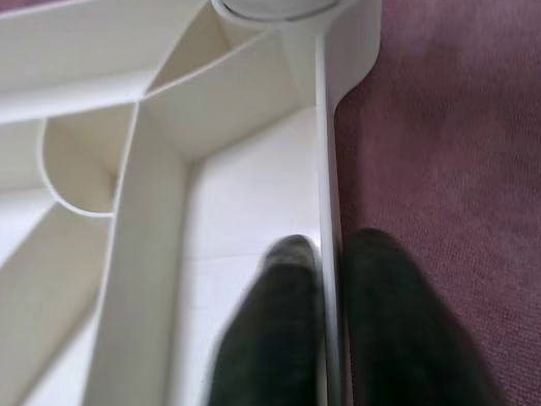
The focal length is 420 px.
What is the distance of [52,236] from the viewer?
14.4 cm

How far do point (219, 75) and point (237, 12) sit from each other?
0.069 feet

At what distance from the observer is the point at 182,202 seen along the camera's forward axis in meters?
0.16

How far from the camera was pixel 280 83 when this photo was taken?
0.15 m

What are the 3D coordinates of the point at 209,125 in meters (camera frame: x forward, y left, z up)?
(0.156, 0.022, 0.028)

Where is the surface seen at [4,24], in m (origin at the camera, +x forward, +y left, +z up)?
(0.211, 0.127, 0.085)

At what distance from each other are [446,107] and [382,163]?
33mm

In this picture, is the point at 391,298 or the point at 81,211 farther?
the point at 81,211

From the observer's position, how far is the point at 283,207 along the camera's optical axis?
144 millimetres

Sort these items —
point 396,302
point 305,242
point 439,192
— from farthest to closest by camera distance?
point 439,192, point 305,242, point 396,302

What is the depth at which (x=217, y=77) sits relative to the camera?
14.5 centimetres

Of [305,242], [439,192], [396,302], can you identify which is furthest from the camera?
[439,192]

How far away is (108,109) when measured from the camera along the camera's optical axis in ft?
0.49

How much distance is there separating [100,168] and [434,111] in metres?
0.13

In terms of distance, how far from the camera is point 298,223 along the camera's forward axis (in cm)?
13.9

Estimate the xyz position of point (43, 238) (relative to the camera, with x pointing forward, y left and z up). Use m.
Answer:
(0.142, 0.075, -0.012)

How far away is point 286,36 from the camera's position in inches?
5.65

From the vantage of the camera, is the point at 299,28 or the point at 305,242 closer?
the point at 305,242

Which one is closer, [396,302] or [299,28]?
[396,302]

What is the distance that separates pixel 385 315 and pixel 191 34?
0.431ft

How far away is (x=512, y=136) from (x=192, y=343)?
126 millimetres

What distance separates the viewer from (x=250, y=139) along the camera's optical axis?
0.526 feet

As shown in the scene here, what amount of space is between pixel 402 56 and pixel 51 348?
173mm
